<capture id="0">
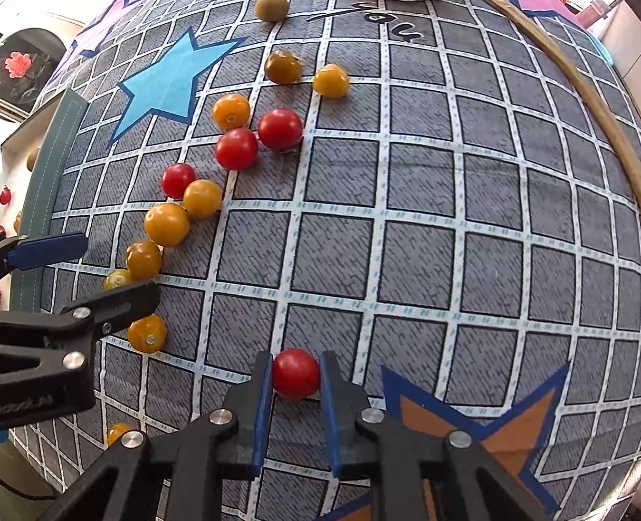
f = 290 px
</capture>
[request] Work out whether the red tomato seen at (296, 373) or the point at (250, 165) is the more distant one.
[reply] the point at (250, 165)
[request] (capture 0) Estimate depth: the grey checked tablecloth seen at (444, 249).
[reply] 0.129 m
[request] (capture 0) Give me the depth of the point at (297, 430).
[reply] 0.122 m
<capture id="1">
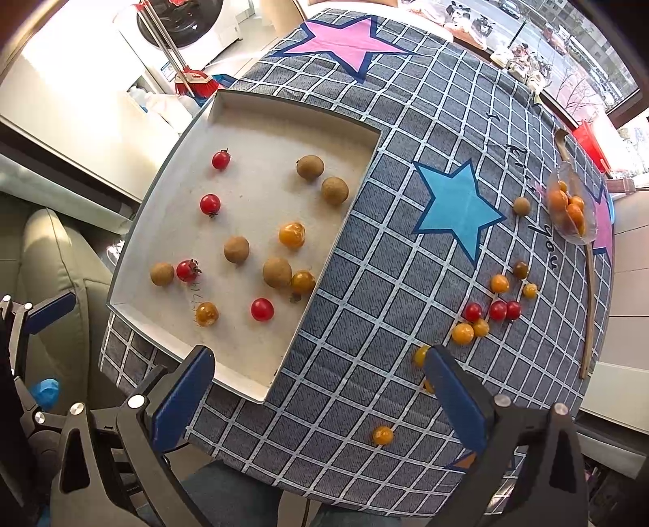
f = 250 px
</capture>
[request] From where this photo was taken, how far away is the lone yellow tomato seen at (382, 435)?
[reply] 0.215 m
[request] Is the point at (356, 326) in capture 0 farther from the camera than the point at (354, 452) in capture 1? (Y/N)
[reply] N
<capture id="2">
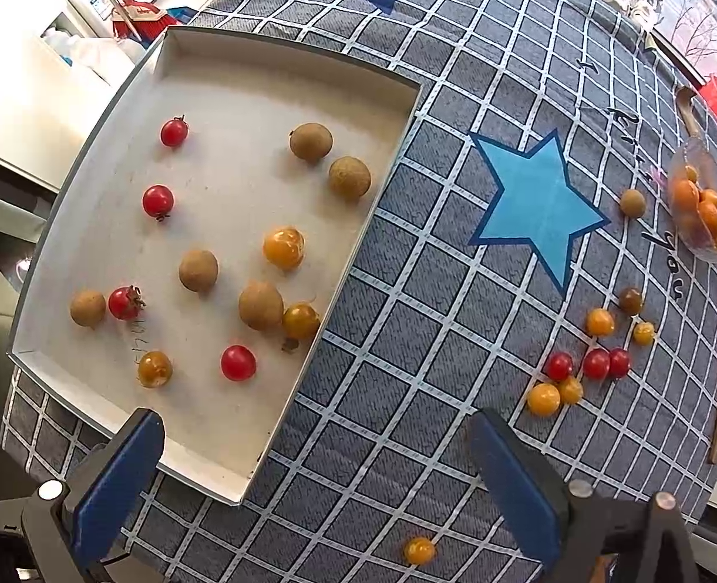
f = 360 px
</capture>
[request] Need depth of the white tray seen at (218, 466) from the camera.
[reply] 0.210 m
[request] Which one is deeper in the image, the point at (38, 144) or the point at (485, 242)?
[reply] the point at (38, 144)
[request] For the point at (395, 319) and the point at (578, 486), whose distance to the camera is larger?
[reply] the point at (395, 319)
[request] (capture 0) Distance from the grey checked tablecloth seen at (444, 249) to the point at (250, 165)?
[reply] 0.108 m
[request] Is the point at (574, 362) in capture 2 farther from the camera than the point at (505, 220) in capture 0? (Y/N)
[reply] Y
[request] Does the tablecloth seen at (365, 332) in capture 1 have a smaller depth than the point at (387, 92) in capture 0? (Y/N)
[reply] N
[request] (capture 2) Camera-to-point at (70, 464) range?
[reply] 0.197 m
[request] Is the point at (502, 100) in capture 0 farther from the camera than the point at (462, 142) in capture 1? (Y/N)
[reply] N
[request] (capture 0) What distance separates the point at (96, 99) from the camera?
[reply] 0.199 m
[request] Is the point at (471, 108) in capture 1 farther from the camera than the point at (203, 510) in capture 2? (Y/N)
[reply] Y
